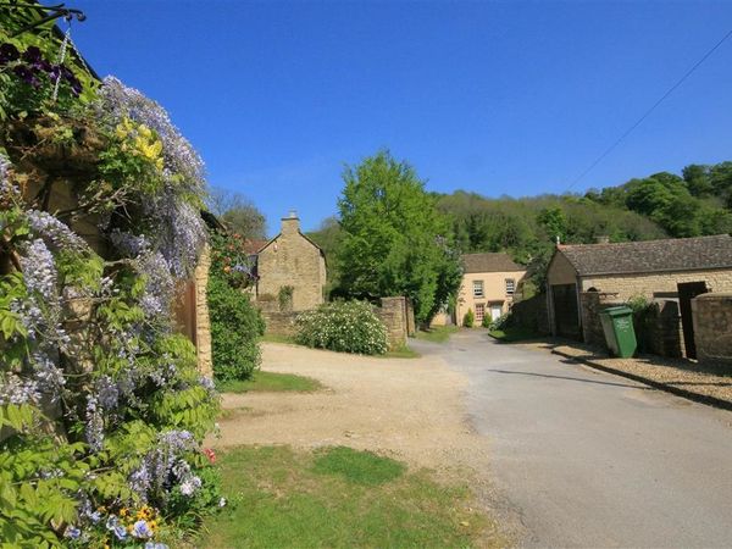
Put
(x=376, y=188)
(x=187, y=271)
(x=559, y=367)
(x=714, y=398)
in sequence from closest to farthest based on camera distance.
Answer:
(x=187, y=271) < (x=714, y=398) < (x=559, y=367) < (x=376, y=188)

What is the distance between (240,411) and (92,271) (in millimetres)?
6310

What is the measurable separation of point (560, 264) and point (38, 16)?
26.1 meters

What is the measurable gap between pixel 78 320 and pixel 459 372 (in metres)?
13.6

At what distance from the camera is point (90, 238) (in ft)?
13.4

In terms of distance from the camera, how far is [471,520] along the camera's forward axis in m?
5.09

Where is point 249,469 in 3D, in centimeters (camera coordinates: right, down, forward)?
(-123, 205, 590)

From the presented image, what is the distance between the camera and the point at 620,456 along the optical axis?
6875 mm

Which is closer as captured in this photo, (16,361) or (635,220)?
(16,361)

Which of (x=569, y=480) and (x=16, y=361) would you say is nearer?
(x=16, y=361)

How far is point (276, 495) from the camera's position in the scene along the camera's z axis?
17.2 feet

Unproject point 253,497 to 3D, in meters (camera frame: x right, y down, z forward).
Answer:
(-1.03, 2.03, 5.11)

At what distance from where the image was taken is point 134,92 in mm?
3969

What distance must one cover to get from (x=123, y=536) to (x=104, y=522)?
0.20m

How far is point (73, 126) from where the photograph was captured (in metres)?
3.37

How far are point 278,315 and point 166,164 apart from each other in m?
20.8

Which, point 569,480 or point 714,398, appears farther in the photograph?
point 714,398

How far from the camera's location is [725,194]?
6600cm

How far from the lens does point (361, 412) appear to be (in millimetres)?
9695

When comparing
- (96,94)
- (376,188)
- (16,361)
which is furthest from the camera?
(376,188)

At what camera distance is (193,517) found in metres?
4.31

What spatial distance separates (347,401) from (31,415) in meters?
8.46

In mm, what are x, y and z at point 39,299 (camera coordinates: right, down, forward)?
(-1620, 124, 2777)
